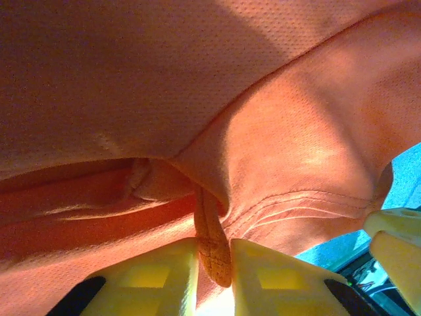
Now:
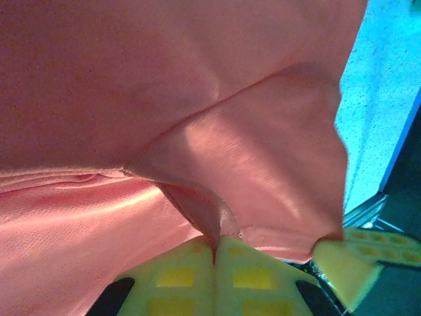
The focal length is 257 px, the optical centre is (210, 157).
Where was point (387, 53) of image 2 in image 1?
out of view
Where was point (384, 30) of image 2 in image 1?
out of view
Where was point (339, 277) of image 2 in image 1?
moved
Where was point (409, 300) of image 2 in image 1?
out of view
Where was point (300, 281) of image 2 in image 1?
on the gripper
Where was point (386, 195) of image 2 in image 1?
out of view
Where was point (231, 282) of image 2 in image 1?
on the gripper
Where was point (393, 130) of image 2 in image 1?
out of view
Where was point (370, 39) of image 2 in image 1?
out of view
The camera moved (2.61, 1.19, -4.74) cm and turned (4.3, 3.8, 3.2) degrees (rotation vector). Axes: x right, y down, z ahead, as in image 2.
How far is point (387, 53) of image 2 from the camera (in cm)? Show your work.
In image 1: out of view, so can't triangulate
Estimated depth ≈ 28.9 cm
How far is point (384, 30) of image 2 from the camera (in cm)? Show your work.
In image 1: out of view, so can't triangulate
Estimated depth ≈ 26.4 cm
